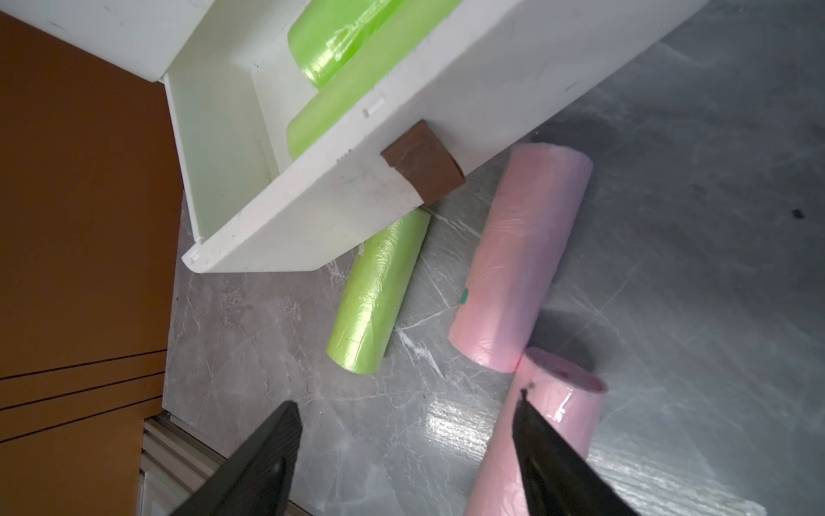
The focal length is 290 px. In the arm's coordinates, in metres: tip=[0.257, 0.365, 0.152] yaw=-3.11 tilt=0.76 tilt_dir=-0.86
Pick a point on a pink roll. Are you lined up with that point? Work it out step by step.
Pink roll: pixel (520, 263)
Spot straight below the gripper: (483, 358)
Offset right in the image ≈ 0.023 m
Offset up in the image ≈ 0.052 m
Image right, in the arm's axes = (cos(yaw), sin(yaw)) = (cos(-3.11), sin(-3.11)) = (-1.000, -0.032)
Image up, in the arm's axes = (-sin(yaw), cos(yaw)) = (0.032, -1.000)
Move = offset right * image right + offset up * image up = 0.023 * (-1.000, -0.032) + 0.052 * (0.032, -1.000) = (-0.021, -0.053) m
Goal = tip + move = (0.257, 0.365) + (-0.021, -0.053) = (0.236, 0.312) m
Length of the move = sqrt((-0.021)^2 + (-0.053)^2) = 0.057 m
Lined up (within 0.02 m)? 0.057 >= 0.02, so no
